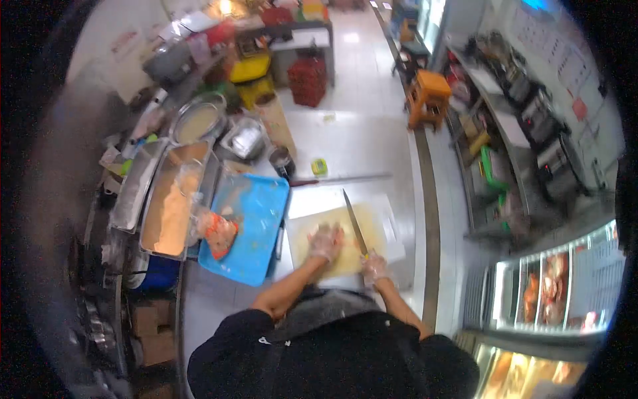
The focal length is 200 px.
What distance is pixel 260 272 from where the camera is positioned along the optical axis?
636 mm

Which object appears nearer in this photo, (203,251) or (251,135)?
(203,251)

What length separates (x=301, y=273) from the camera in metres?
0.512

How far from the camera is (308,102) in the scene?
1.909 meters

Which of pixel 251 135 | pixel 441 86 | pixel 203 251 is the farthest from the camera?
pixel 441 86

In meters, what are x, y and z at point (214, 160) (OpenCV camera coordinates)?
(-0.470, -0.193, 0.788)

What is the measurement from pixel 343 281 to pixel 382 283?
124 millimetres

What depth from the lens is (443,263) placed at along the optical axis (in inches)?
54.13

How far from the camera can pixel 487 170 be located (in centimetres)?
120.7

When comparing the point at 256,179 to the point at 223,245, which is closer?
the point at 223,245

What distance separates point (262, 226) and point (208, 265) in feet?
0.847

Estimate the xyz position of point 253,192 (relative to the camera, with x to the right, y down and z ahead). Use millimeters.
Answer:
(-261, -46, 751)

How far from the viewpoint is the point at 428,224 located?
149.7cm

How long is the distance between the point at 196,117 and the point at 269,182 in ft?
1.922

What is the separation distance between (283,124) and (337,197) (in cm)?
33.7

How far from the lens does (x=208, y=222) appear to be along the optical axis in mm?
629

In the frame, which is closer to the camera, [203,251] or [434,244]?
[203,251]

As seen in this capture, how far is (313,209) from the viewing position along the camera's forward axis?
2.464ft

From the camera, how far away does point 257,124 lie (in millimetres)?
817

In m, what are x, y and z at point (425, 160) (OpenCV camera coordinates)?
(0.959, -0.402, 1.686)

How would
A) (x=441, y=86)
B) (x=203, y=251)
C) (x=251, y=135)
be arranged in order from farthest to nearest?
1. (x=441, y=86)
2. (x=251, y=135)
3. (x=203, y=251)

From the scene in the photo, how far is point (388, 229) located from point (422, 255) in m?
0.928

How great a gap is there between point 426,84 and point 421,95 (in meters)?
0.260
